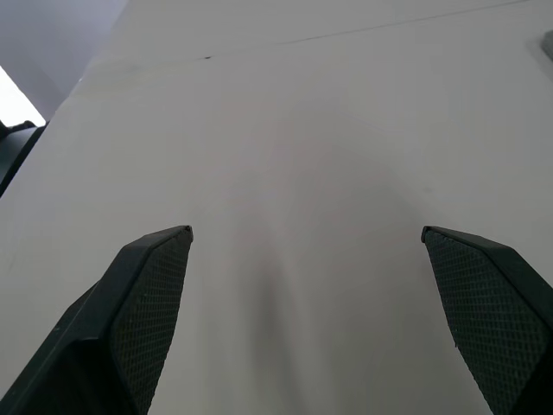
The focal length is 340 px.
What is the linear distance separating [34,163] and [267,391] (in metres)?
0.260

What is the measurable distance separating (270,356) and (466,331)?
0.076 metres

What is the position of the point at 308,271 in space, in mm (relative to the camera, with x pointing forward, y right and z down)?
(153, 15, 28)

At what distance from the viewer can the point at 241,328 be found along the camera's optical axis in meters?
0.140

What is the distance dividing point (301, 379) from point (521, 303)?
3.38 inches

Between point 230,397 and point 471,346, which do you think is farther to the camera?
point 230,397

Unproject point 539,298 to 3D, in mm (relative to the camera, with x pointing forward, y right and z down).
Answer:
(61, 47, 16)

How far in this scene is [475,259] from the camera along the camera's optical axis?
76 millimetres

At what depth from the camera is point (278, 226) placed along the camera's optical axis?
0.171 m

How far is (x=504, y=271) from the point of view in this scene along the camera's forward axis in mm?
67

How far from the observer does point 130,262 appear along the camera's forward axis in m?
0.069

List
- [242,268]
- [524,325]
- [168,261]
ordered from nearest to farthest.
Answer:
[524,325], [168,261], [242,268]

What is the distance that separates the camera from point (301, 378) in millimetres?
125

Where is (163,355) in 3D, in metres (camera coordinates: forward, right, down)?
(0.077, -0.025, 0.033)

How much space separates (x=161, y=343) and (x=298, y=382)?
0.068 m

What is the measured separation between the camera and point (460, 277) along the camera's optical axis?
82 millimetres

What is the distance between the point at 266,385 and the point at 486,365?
0.257 feet

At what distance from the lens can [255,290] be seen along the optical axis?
0.494 feet

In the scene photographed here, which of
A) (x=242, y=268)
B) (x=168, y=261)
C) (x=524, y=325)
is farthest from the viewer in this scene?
(x=242, y=268)

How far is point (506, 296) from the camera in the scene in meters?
0.065

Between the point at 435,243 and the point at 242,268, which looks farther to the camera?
the point at 242,268

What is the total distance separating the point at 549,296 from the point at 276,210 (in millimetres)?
127
